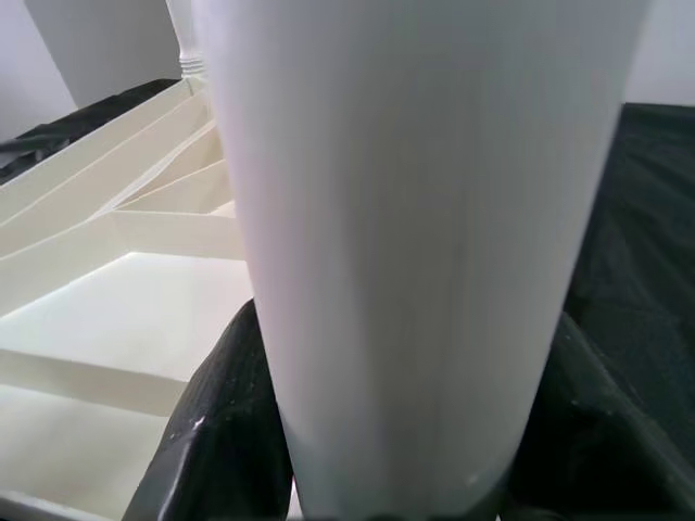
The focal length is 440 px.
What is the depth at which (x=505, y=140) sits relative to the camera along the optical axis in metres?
0.044

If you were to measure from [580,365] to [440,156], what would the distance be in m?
0.036

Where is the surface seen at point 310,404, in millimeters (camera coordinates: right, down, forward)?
(-5, 19, 56)

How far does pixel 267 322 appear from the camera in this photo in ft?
0.188

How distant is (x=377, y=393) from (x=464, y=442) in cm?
1.3

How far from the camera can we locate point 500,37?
0.040m

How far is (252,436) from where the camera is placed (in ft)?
0.190

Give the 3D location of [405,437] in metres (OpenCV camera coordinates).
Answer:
(0.007, 0.022, 0.054)

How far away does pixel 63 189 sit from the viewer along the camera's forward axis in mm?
302

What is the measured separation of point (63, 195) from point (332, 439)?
318mm

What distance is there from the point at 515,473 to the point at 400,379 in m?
0.027

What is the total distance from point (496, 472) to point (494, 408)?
12 mm

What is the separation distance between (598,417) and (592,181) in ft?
0.096

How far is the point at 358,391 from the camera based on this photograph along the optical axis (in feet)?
0.172

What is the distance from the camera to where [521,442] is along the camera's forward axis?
0.060 m

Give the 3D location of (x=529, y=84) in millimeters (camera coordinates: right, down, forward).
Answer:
(18, -17, 42)

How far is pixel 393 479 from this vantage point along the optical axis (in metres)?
0.057

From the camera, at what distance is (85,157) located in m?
0.326
